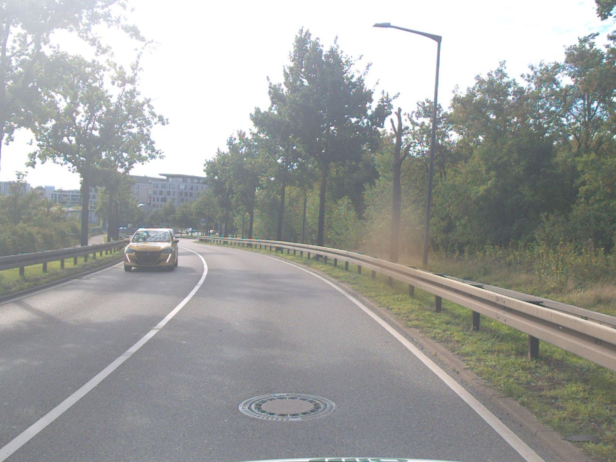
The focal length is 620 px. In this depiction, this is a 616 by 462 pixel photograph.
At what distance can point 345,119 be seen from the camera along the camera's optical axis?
29100 millimetres

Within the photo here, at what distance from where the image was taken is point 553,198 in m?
35.7

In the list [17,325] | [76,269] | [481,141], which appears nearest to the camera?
[17,325]

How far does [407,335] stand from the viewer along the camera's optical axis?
353 inches

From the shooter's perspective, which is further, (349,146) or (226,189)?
(226,189)

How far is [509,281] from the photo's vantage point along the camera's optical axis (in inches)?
671

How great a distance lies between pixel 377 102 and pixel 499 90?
13.6 meters

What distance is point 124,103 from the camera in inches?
1014

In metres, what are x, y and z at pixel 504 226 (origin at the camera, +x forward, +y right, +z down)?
(33.42, 10.69, -0.22)

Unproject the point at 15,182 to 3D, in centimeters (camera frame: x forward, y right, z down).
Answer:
(4394, -2038, -325)

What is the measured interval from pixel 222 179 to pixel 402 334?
151ft

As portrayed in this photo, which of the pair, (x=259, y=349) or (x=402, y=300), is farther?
(x=402, y=300)

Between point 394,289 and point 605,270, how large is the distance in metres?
9.83

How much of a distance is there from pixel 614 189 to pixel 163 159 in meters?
20.5

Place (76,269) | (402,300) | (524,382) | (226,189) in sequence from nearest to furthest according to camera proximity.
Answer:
(524,382) < (402,300) < (76,269) < (226,189)

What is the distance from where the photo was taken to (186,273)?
825 inches

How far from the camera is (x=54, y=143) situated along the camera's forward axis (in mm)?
25853

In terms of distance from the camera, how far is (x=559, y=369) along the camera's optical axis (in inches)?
251

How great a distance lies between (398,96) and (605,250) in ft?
35.3

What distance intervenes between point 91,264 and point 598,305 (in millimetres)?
17284

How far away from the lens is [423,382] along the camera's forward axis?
6.29 m

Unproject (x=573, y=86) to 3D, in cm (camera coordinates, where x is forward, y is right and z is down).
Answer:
(3138, 1360, -703)

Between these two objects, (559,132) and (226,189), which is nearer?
(559,132)
